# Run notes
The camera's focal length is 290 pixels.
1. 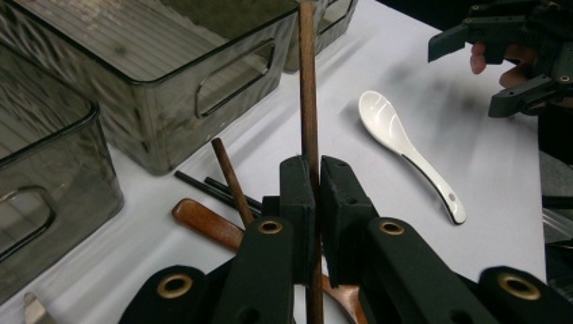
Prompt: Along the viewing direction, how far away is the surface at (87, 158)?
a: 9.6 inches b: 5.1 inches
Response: b: 5.1 inches

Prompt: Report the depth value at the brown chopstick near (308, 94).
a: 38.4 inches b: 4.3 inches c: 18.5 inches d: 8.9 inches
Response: b: 4.3 inches

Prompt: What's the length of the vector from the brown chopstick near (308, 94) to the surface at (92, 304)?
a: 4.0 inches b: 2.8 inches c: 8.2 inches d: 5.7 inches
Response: d: 5.7 inches

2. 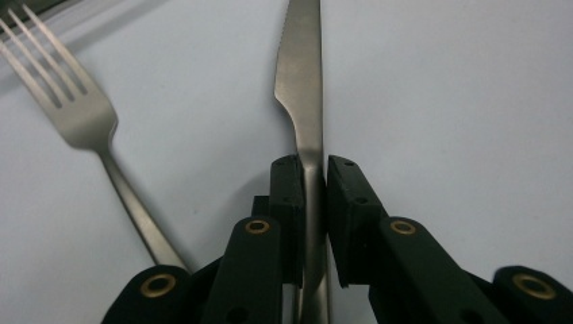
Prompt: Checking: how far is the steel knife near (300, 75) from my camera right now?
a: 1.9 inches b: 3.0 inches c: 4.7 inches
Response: c: 4.7 inches

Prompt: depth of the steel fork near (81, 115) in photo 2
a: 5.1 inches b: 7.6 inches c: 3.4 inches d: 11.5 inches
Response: a: 5.1 inches

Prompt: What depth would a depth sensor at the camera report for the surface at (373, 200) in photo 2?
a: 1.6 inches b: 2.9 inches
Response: b: 2.9 inches

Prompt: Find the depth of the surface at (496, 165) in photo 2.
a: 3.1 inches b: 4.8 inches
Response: b: 4.8 inches

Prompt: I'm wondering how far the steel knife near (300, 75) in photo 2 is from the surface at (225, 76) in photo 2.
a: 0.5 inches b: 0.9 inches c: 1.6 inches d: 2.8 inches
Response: c: 1.6 inches

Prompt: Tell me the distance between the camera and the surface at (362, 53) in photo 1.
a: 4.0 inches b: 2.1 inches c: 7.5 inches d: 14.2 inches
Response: d: 14.2 inches

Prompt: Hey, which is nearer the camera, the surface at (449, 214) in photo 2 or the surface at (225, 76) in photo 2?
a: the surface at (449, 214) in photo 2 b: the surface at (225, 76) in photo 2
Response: a: the surface at (449, 214) in photo 2

